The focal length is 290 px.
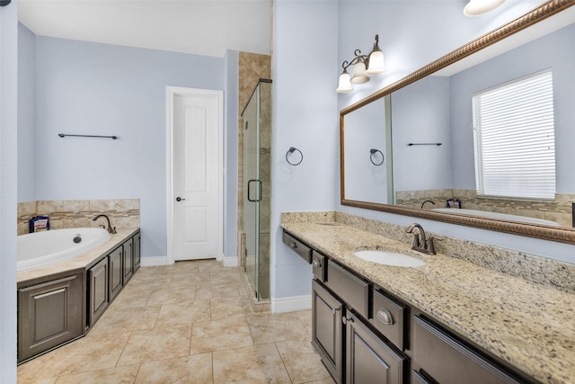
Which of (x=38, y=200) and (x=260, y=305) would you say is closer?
(x=260, y=305)

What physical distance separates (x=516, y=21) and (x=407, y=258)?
115 centimetres

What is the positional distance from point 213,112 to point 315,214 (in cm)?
251

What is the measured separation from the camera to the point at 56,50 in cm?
359

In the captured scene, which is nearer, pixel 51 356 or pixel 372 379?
pixel 372 379

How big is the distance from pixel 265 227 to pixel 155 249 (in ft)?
6.99

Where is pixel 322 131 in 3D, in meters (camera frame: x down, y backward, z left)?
(-0.57, -2.69, -0.33)

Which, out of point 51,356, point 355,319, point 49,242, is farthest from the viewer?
point 49,242

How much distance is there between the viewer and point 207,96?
13.8 feet

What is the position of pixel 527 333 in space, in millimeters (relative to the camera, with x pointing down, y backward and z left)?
(347, -704, -591)

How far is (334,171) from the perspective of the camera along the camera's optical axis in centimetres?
273

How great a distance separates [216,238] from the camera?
14.2 ft

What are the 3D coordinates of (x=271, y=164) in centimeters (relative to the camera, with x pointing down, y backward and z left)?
(-26, -265, 15)

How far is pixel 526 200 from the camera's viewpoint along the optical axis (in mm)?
1131

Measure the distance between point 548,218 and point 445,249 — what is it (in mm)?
493

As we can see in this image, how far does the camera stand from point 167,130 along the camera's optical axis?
13.1 ft

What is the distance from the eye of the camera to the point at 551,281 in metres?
1.03

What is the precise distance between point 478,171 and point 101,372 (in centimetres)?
244

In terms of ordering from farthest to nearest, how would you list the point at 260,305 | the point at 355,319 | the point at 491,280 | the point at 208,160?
the point at 208,160, the point at 260,305, the point at 355,319, the point at 491,280

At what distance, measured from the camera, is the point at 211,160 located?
427cm

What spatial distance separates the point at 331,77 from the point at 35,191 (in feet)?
12.4

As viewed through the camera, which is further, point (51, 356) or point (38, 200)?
point (38, 200)

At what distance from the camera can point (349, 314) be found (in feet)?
4.66
